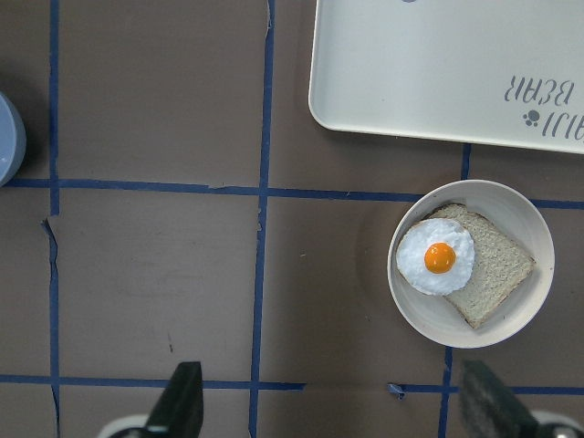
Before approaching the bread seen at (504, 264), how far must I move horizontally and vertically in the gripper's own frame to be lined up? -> 236 mm to the right, then 30 mm down
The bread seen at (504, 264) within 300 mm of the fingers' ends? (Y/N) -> N
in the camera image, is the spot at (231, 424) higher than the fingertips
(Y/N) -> N
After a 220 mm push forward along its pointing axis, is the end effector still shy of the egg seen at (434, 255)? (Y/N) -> Y
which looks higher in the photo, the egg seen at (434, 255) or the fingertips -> The egg seen at (434, 255)
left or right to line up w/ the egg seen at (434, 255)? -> Right
